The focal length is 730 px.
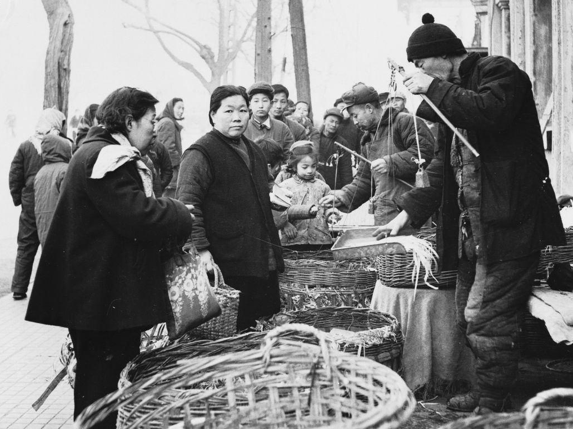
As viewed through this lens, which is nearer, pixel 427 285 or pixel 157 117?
pixel 427 285

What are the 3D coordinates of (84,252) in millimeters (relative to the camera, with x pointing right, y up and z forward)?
(-939, -179, 3416)

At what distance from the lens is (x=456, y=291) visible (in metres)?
4.20

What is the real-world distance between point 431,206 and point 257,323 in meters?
1.39

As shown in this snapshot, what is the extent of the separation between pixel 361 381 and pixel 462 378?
2.73 meters

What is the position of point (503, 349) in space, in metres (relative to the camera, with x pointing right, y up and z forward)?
(1.10, -0.69, 3.72)

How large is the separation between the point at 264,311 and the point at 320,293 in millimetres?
832

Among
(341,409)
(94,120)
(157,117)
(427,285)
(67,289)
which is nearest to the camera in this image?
(341,409)

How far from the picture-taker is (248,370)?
2393 mm

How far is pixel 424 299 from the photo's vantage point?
478cm

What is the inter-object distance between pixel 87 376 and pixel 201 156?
5.17ft

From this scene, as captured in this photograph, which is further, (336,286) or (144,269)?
(336,286)

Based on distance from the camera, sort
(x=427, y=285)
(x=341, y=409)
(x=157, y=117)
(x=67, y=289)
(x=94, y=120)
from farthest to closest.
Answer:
(x=157, y=117)
(x=94, y=120)
(x=427, y=285)
(x=67, y=289)
(x=341, y=409)

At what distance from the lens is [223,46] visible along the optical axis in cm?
3299

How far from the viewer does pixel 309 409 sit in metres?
2.52

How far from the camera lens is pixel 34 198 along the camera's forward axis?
318 inches

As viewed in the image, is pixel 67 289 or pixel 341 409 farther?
pixel 67 289

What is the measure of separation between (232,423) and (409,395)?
0.64 metres

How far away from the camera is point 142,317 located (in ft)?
11.3

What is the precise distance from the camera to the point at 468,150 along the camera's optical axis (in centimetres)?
380

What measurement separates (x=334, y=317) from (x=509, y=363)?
1.54m

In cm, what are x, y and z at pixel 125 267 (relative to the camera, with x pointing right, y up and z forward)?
(-76, -25, 345)

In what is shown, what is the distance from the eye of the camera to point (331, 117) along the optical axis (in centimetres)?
1021
